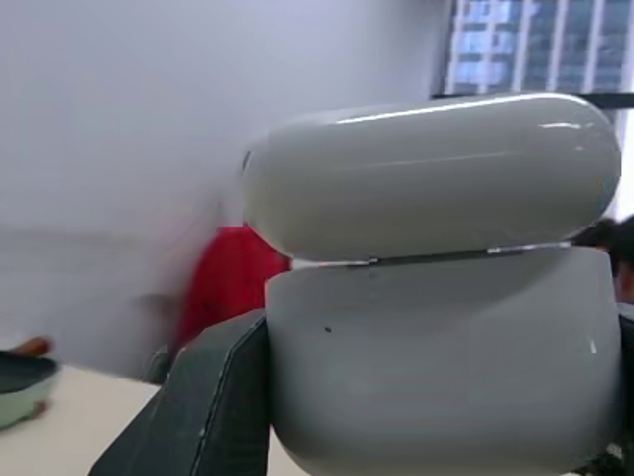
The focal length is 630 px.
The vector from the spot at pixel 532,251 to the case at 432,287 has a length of 1.5 cm.
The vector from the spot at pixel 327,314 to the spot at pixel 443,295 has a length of 1.7 cm.
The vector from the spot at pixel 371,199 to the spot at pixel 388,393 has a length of 2.6 cm.
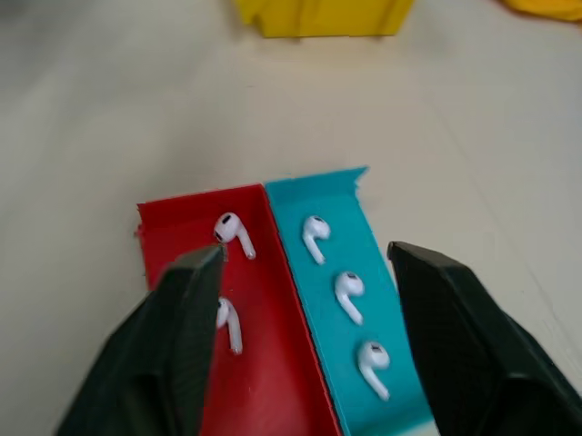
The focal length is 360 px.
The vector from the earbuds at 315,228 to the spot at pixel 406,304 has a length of 14.9 cm.
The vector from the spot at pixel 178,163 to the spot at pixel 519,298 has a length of 26.7 cm.
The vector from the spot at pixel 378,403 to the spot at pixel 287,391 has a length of 5.3 cm.
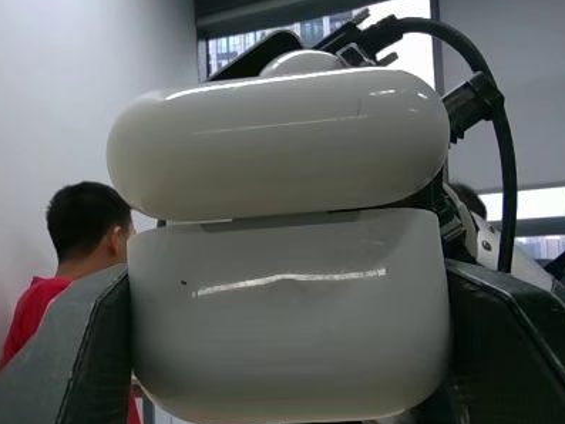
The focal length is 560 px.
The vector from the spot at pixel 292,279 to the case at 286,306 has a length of 0.4 cm.
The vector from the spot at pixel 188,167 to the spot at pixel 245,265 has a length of 1.8 cm.
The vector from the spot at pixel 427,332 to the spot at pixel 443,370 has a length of 0.7 cm.
